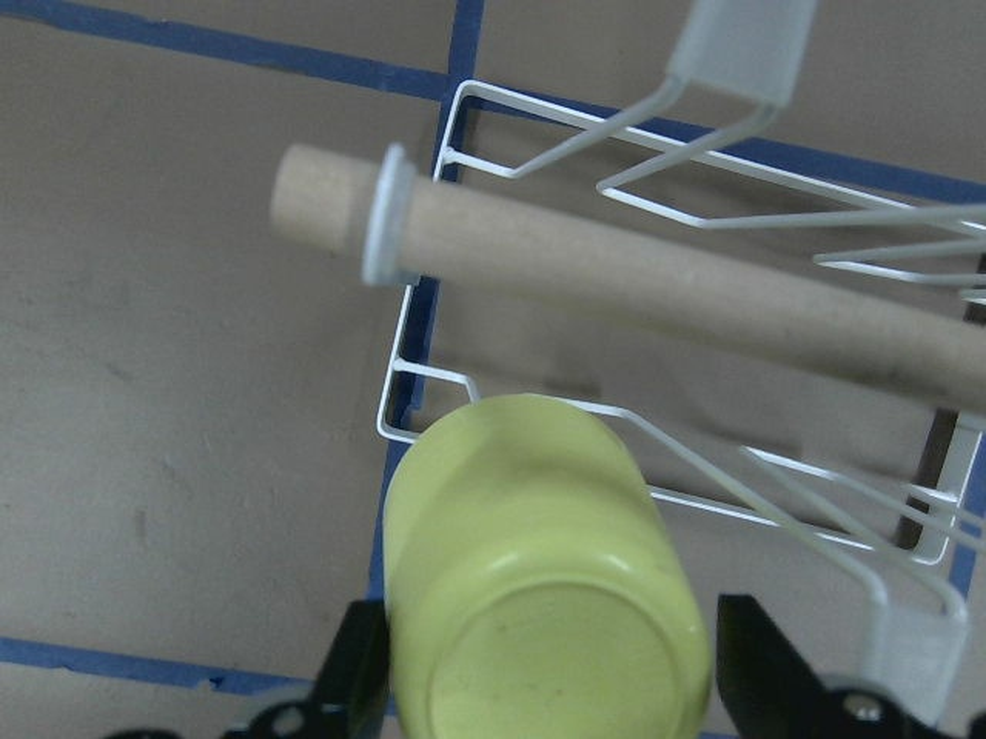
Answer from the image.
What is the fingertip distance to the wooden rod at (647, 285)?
About 92 mm
